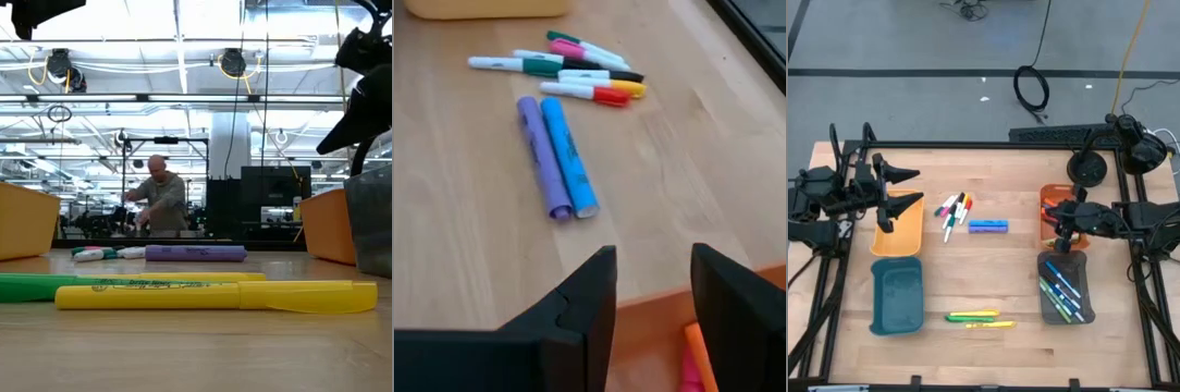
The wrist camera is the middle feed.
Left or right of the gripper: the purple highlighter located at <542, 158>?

left

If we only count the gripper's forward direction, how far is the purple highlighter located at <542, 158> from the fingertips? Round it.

17 centimeters

